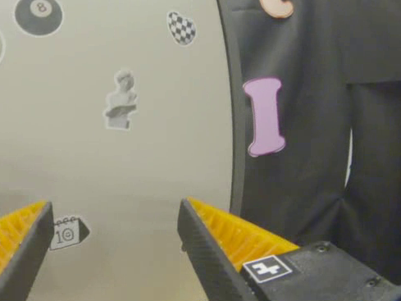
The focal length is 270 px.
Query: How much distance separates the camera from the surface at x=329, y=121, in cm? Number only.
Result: 95.6
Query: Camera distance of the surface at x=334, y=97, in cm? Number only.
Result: 93.3
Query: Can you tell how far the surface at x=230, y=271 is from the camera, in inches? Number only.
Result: 3.9
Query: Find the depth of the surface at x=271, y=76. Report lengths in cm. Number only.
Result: 84.9
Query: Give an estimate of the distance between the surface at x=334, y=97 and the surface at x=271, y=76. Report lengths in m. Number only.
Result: 0.303
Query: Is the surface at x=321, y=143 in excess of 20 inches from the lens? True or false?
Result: true
